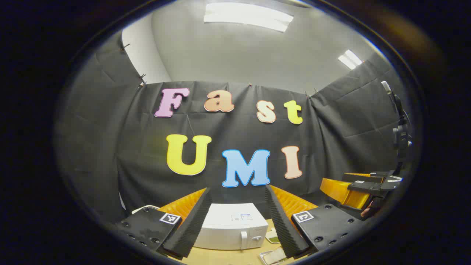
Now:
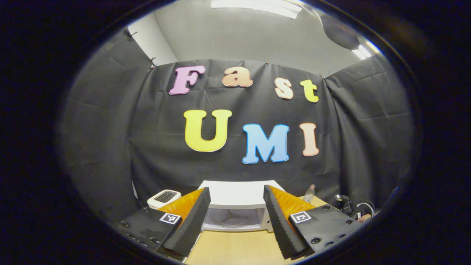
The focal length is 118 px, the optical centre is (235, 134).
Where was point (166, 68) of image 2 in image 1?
[154, 88]
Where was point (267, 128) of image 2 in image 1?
[247, 153]
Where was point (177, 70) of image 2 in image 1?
[163, 91]
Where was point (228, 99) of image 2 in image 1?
[209, 124]
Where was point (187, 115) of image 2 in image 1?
[170, 139]
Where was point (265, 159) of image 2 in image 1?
[245, 183]
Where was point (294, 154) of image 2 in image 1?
[276, 177]
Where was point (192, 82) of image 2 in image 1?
[176, 105]
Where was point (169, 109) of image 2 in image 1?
[154, 131]
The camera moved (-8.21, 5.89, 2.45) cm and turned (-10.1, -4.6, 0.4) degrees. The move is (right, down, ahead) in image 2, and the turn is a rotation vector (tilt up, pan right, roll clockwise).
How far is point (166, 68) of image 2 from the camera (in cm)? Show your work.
Same point in image 1: (154, 88)
Lens distortion: too large to triangulate
Estimated depth ≈ 87.6 cm
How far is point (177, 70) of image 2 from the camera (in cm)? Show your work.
Same point in image 1: (163, 91)
Lens distortion: too large to triangulate
Estimated depth ≈ 88.8 cm
